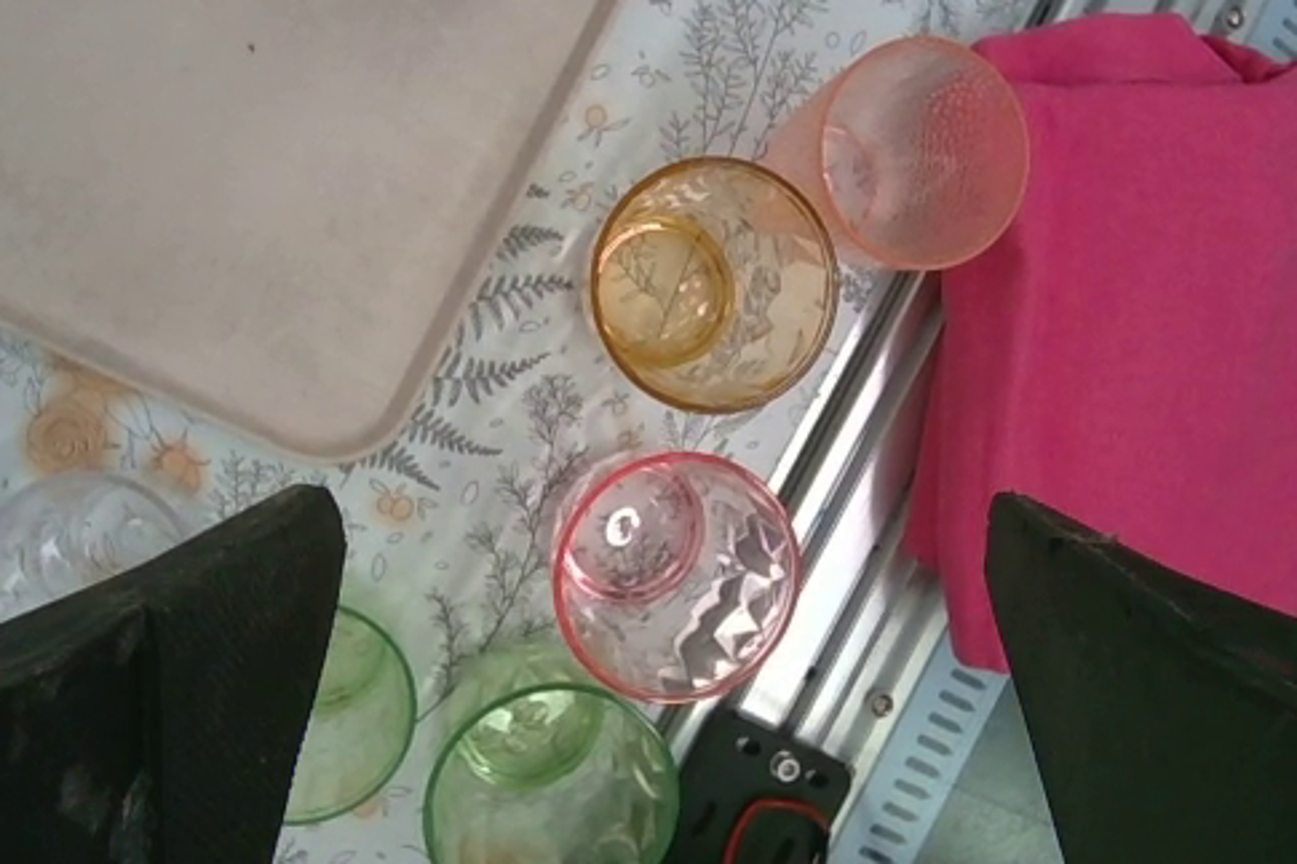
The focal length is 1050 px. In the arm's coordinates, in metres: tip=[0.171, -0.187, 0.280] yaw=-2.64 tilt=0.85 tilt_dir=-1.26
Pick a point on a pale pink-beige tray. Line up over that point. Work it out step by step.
Pale pink-beige tray: at (199, 30)
Where the gripper would land: (518, 397)
Offset right in the picture ~ -0.116 m
Offset up in the picture ~ 0.136 m
Picture right, in the arm's axes = (cos(yaw), sin(yaw)) = (cos(-2.64), sin(-2.64)) = (-0.877, -0.481)
Picture up, in the arm's axes = (-sin(yaw), cos(yaw)) = (0.481, -0.877)
Move = offset right * picture right + offset up * picture up = -0.116 * (-0.877, -0.481) + 0.136 * (0.481, -0.877) = (0.167, -0.063) m
New position = tip + move = (0.171, -0.187) + (0.167, -0.063) = (0.338, -0.250) m
Length of the move = sqrt(0.167**2 + (-0.063)**2) = 0.178 m
Lined up before moving (within 0.02 m)? 0.178 >= 0.02, so no
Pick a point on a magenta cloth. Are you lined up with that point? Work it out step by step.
Magenta cloth: at (1137, 357)
Where the gripper would land: (518, 397)
Offset right in the picture ~ 0.246 m
Offset up in the picture ~ 0.017 m
Picture right, in the arm's axes = (cos(yaw), sin(yaw)) = (cos(-2.64), sin(-2.64)) = (-0.877, -0.481)
Picture up, in the arm's axes = (-sin(yaw), cos(yaw)) = (0.481, -0.877)
Move = offset right * picture right + offset up * picture up = 0.246 * (-0.877, -0.481) + 0.017 * (0.481, -0.877) = (-0.208, -0.133) m
New position = tip + move = (0.171, -0.187) + (-0.208, -0.133) = (-0.037, -0.320) m
Length of the move = sqrt((-0.208)**2 + (-0.133)**2) = 0.247 m
Lined up (within 0.02 m)? 0.247 >= 0.02, so no
